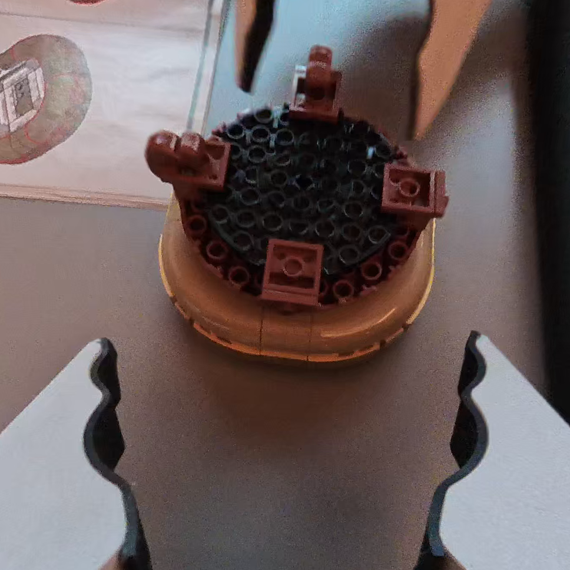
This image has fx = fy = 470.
depth excess of the spot at <491, 99> over the spot at <459, 417>:
140 millimeters.
front-most of the spot at <324, 423>, the spot at <7, 269>:
The spot at <324, 423>.
depth reading for the spot at <191, 314>:
161 millimeters.
distance between the spot at <191, 314> and the spot at <399, 295>:
70 millimeters.
the spot at <399, 295> vs the spot at <501, 456> closest:
The spot at <501, 456>.
